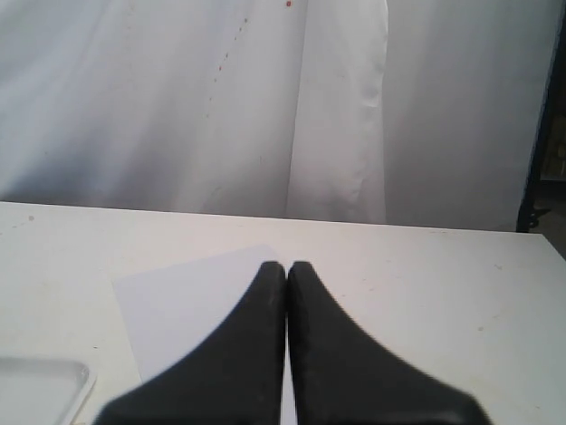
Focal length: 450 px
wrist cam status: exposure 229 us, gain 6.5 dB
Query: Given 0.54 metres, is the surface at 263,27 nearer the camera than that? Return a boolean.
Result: False
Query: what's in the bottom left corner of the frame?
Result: part of a white tray
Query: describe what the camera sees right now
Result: A dark gripper points out over a pale tabletop with a flat white sheet and part of a white tray on it, in front of a hanging grey-white backdrop.
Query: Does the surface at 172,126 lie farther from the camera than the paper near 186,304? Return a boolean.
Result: True
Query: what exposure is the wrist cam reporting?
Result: The wrist cam is reporting an exposure of 229 us.
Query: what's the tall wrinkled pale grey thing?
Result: It looks like a fabric curtain or sheet hanging as a backdrop.
